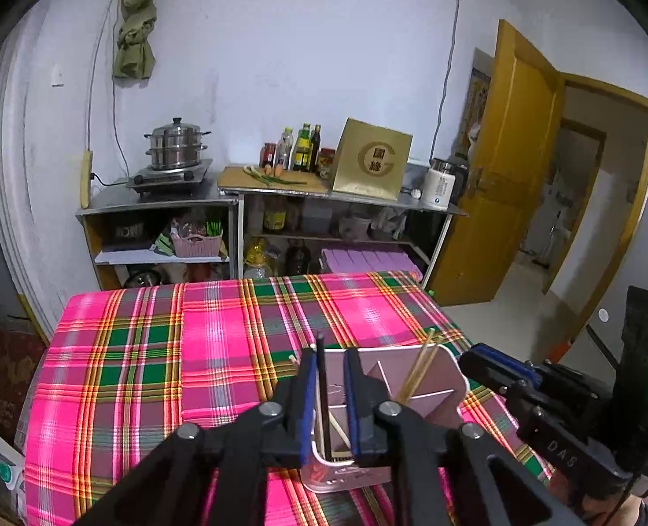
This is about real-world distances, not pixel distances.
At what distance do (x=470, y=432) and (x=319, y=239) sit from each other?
1430mm

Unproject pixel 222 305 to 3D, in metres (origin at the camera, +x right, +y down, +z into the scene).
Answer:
(-0.180, 0.073, 0.452)

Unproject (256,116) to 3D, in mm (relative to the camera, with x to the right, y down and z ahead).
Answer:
(-345, -764, 1226)

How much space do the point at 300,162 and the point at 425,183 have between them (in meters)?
0.647

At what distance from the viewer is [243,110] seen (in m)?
1.191

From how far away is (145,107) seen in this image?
3.322ft

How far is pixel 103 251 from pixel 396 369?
1.333 m

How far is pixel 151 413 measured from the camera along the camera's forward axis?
9.87 inches

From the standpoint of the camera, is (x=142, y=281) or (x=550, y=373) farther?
(x=142, y=281)

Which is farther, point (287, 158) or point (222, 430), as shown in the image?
point (287, 158)

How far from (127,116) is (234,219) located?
92.8cm

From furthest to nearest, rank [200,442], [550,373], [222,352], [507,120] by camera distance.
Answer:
[507,120] > [222,352] > [550,373] > [200,442]

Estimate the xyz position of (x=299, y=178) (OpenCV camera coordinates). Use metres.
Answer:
(-0.113, -0.387, 1.191)

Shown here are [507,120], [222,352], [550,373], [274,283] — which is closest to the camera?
[550,373]

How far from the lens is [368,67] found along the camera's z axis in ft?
3.911

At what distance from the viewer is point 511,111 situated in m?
1.068

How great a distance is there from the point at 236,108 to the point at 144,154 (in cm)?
54.9

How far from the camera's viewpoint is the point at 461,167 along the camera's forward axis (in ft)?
3.739

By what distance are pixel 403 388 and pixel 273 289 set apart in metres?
0.364

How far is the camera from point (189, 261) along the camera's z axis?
3.475ft

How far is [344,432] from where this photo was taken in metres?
0.207

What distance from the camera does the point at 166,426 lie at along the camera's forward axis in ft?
0.793

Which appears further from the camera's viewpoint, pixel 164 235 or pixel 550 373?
pixel 164 235
